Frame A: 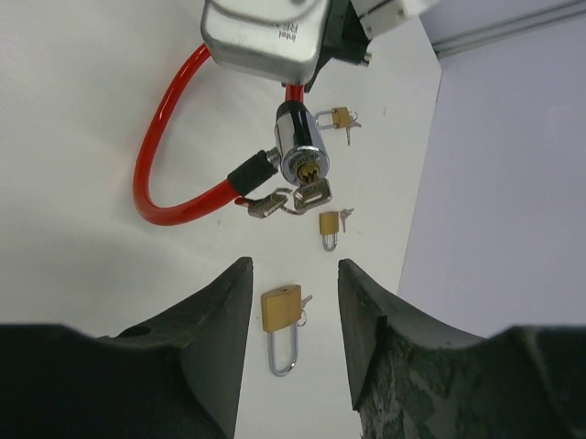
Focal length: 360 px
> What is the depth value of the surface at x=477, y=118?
76.7 cm
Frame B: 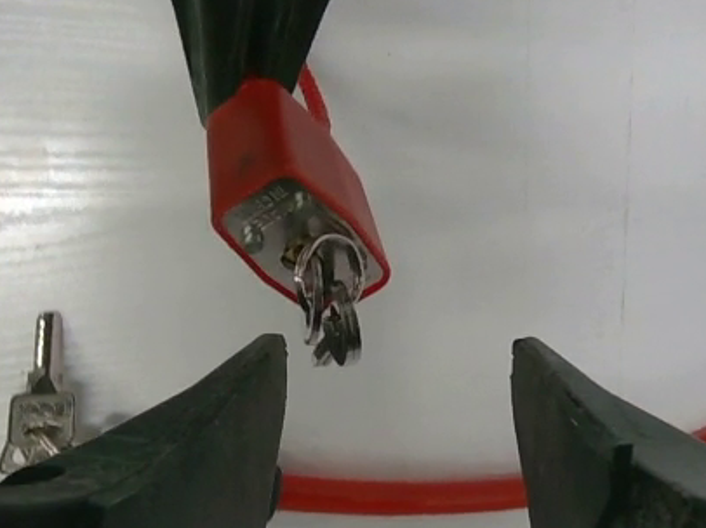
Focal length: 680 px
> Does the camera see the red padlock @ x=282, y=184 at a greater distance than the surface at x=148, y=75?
no
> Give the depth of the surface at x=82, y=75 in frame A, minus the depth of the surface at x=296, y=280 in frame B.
16.1 cm
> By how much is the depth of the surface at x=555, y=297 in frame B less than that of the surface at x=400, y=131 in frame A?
43.8 cm
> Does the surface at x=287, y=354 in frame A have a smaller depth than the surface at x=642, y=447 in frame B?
no
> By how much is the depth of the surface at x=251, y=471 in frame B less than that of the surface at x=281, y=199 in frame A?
6.0 cm
